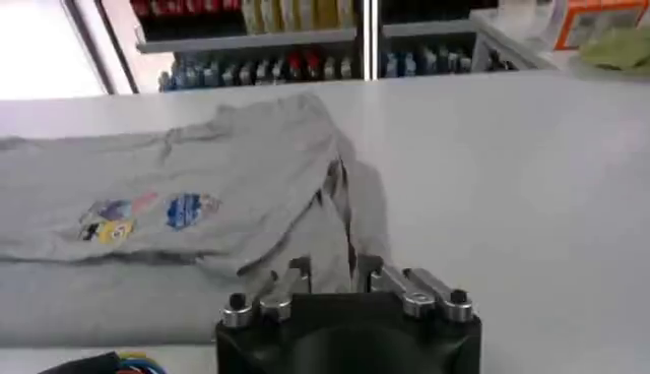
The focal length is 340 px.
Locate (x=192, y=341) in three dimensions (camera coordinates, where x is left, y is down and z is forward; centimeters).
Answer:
(10.5, 11.5, 25.8)

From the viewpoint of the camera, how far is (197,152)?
477 mm

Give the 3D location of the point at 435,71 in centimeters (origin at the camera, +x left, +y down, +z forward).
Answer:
(-42.7, -48.7, 134.3)

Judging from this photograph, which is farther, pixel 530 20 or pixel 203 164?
pixel 530 20

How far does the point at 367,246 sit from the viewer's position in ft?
1.042

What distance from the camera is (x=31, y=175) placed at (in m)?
0.465

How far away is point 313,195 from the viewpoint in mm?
371

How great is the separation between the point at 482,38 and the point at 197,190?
1059 mm

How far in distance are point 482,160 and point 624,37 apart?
445mm

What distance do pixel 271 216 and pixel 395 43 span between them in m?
1.345

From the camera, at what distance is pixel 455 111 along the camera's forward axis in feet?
1.727

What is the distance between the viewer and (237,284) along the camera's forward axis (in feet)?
0.960

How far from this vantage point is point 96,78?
2077 mm

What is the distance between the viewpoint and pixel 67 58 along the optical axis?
6.712ft

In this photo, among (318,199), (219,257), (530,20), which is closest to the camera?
(219,257)

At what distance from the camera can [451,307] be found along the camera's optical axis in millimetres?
138

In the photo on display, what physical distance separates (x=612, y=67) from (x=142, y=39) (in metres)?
1.528

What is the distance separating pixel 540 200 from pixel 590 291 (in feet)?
0.370

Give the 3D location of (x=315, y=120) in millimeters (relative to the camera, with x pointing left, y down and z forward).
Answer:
(21, -113, 523)

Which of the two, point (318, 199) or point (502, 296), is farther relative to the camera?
point (318, 199)

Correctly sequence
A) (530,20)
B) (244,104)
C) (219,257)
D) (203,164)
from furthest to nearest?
(530,20)
(244,104)
(203,164)
(219,257)

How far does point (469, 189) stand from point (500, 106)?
234 mm
